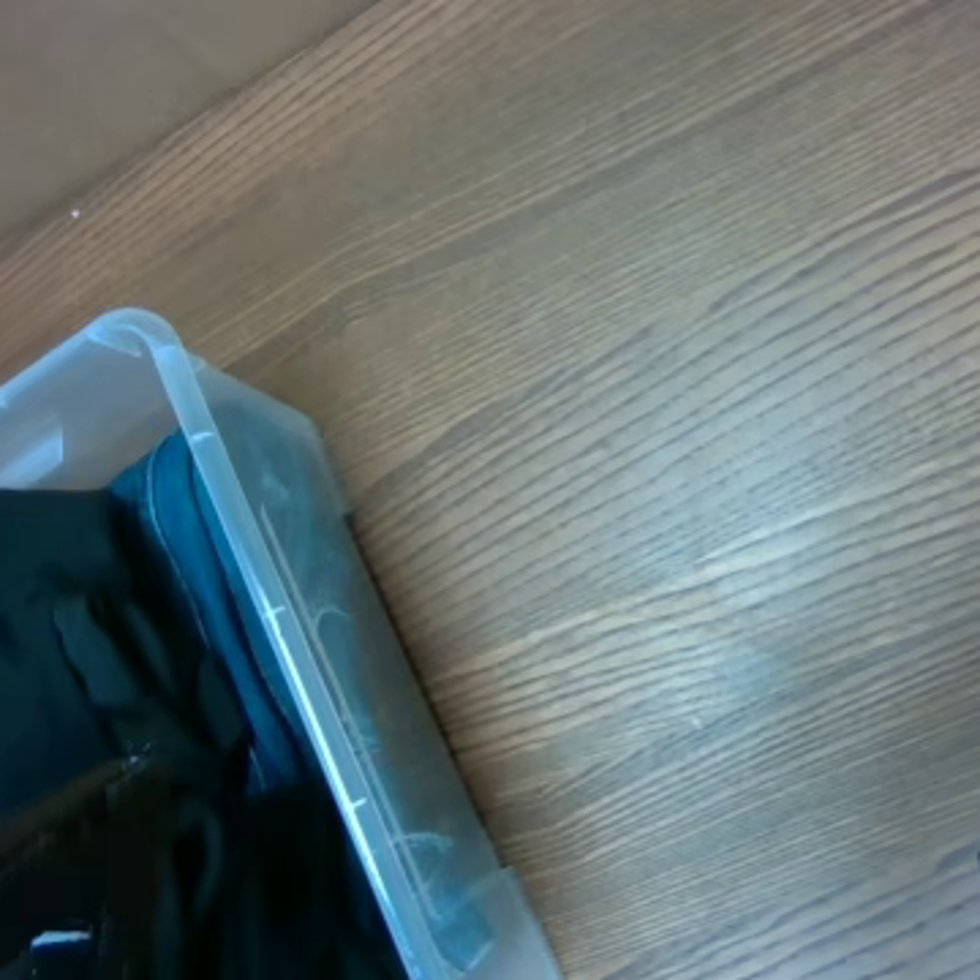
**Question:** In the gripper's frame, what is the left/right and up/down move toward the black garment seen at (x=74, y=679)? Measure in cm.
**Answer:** You'd move 22.8 centimeters to the left and 17.2 centimeters down.

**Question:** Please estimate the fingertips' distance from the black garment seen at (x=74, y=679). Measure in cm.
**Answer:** Close to 37.9 centimeters.

